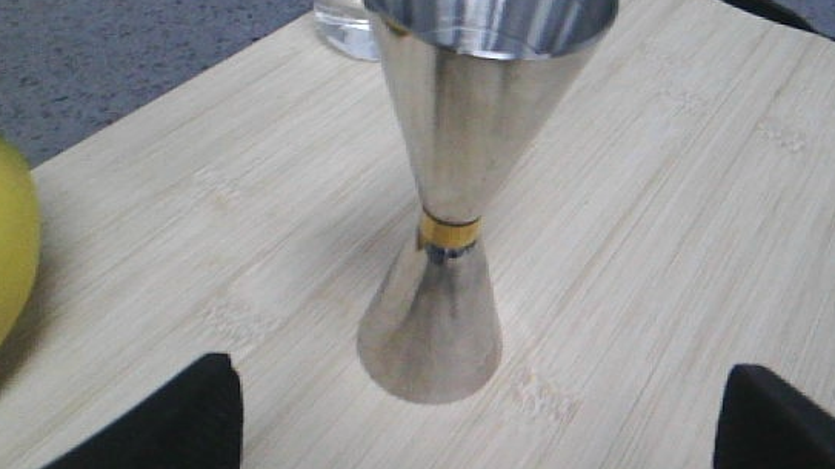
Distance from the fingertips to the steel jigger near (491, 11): 81 millimetres.
